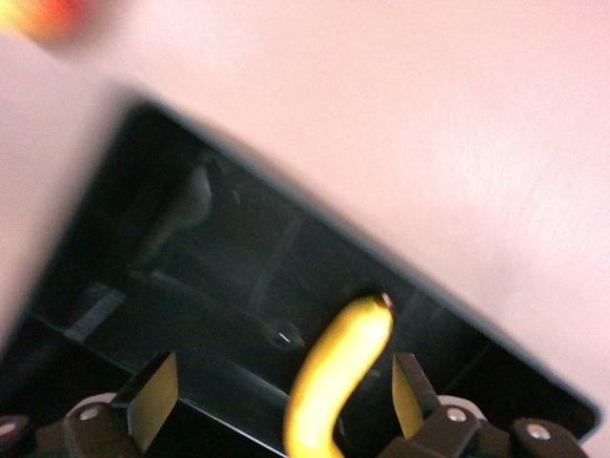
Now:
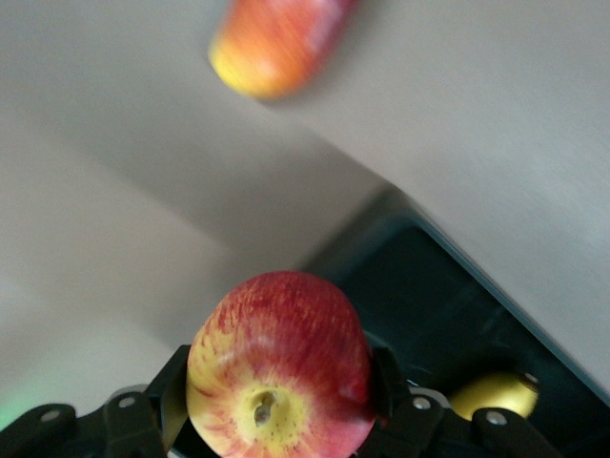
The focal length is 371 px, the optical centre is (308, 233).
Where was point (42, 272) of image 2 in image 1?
out of view
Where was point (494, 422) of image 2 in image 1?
on the gripper
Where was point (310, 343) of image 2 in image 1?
out of view
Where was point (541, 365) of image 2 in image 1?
[404, 291]
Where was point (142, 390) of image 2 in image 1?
on the gripper
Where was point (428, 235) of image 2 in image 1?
[252, 167]
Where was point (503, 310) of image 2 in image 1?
[349, 236]
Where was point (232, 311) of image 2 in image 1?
out of view
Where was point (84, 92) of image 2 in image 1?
out of view
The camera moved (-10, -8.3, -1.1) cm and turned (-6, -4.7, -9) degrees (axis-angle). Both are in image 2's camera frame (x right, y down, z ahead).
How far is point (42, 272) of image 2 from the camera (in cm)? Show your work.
Match in image 1: out of view, so can't triangulate
Depth by eye ≈ 34.7 cm
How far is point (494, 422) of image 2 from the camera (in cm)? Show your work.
Match in image 1: it moves with the camera, so can't triangulate
Depth by eye ≈ 9.9 cm
